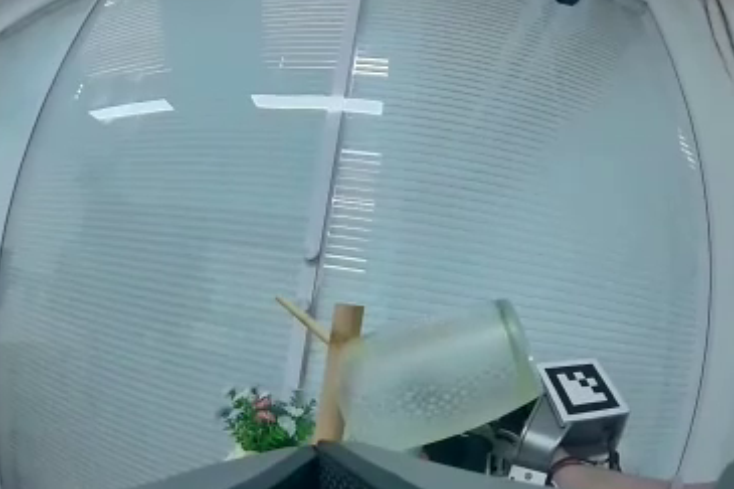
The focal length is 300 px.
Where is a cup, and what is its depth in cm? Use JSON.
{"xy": [435, 373], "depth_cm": 13.7}
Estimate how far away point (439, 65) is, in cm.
61.6
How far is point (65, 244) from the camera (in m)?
0.703
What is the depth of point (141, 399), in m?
0.652
